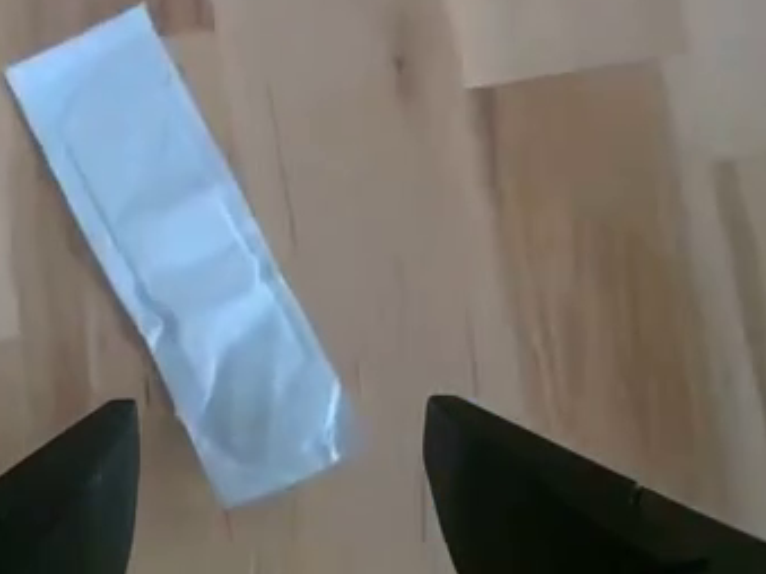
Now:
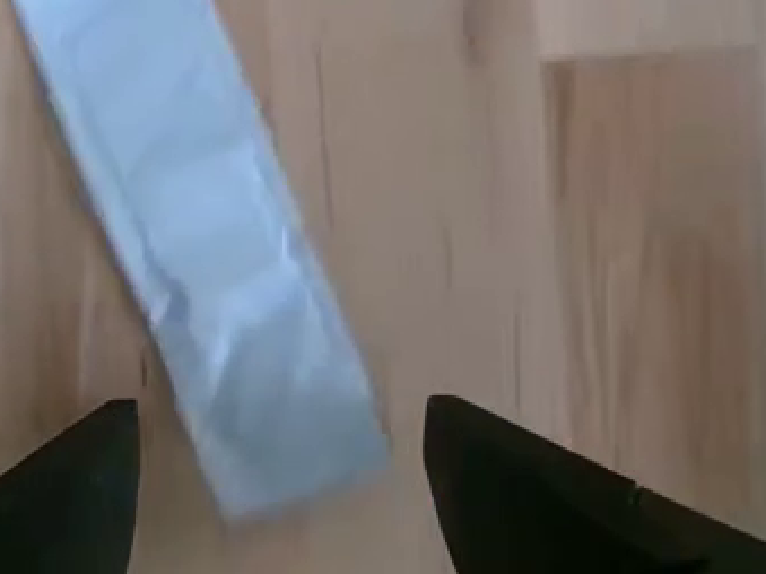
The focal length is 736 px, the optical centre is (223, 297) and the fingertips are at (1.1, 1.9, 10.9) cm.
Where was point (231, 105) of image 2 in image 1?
[199, 154]
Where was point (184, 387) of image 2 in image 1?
[181, 399]
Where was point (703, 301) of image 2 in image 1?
[633, 282]
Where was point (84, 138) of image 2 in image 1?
[78, 195]
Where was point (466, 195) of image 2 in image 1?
[412, 212]
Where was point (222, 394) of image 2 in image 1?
[214, 402]
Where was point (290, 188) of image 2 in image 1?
[257, 222]
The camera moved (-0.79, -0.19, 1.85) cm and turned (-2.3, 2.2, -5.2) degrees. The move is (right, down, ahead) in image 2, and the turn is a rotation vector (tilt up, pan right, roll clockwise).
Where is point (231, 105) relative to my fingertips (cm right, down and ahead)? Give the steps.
In image 1: (199, 154)
Lens distortion: small
Without the rotation = (199, 154) rotated by (2.3, -2.2, 5.2) degrees = (185, 120)
Parallax in x = 185 - 231 = -46 px
Pixels from centre = 185 - 223 = -38 px
Depth = (focal length · move right - pixels from centre · move ahead) / parallax = (736 · (-0.79) - (-38) · 1.85) / (-46) = (-581.44 - (-70.3)) / (-46) = -511.14 / (-46) = 11.1 cm
Right of the camera = (x - centre x) · depth / focal length = (231 - 223) · 11.1 / 736 = 0.1 cm
Down from the camera = (y - centre y) · depth / focal length = (105 - 297) · 11.1 / 736 = -2.9 cm
Offset = (right, down, depth) - fingertips = (0.1, -2.9, 11.1) - (1.1, 1.9, 10.9) = (-1.0, -4.8, 0.2) cm
Would the fingertips close on that exact spot? no
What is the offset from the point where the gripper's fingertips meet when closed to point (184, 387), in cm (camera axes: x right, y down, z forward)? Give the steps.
In image 1: (181, 399)
Lens distortion: small
Without the rotation = (181, 399) rotated by (2.3, -2.2, 5.2) degrees = (145, 364)
Parallax in x = 145 - 184 = -39 px
Pixels from centre = 145 - 223 = -78 px
Depth = (focal length · move right - pixels from centre · move ahead) / parallax = (736 · (-0.79) - (-78) · 1.85) / (-39) = (-581.44 - (-144.3)) / (-39) = -437.14 / (-39) = 11.2 cm
Right of the camera = (x - centre x) · depth / focal length = (184 - 223) · 11.2 / 736 = -0.6 cm
Down from the camera = (y - centre y) · depth / focal length = (387 - 297) · 11.2 / 736 = 1.4 cm
Offset = (right, down, depth) - fingertips = (-0.6, 1.4, 11.2) - (1.1, 1.9, 10.9) = (-1.7, -0.5, 0.3) cm
Would the fingertips close on that exact spot? yes
